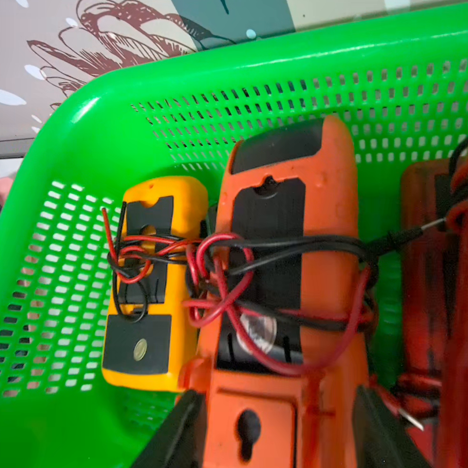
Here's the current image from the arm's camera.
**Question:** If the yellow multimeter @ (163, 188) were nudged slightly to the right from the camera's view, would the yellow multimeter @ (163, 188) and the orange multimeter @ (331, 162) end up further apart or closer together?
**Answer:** Closer together

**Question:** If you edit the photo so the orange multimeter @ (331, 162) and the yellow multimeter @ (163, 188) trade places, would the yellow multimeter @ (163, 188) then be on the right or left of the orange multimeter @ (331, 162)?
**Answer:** Right

